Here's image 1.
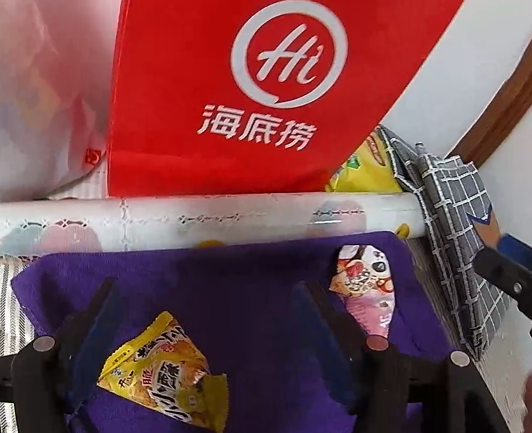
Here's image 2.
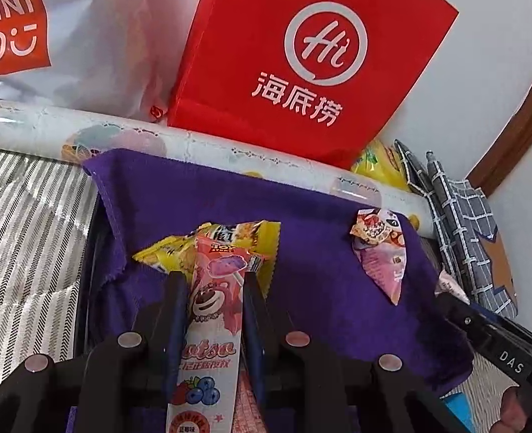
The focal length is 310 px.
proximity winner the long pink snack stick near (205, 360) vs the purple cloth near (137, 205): The long pink snack stick.
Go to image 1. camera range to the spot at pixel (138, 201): 20.3 cm.
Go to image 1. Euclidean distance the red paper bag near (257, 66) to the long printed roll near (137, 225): 13.4 cm.
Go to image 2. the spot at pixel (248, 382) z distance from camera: 8.3 cm.
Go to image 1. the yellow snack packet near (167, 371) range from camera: 13.9 cm.
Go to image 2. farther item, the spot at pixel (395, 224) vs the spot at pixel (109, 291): The spot at pixel (395, 224).
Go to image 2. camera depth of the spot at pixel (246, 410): 7.8 cm.
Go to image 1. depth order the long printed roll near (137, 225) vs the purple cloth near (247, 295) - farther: The purple cloth.
